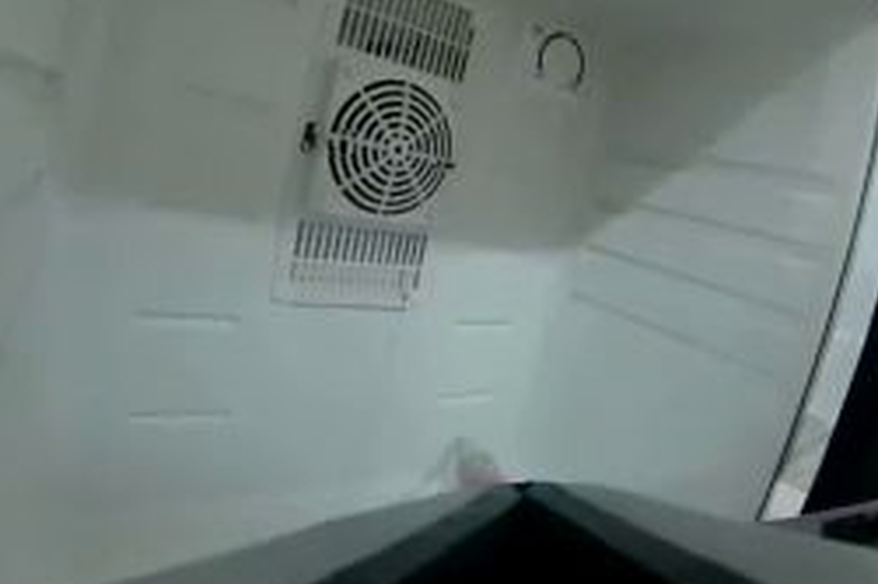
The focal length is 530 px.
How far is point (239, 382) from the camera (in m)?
0.293
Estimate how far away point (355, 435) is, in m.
0.352
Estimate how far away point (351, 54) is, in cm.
29.0
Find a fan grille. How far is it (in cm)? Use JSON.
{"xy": [390, 145], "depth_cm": 31.3}
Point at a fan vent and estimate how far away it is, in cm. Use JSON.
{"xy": [397, 19], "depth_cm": 30.2}
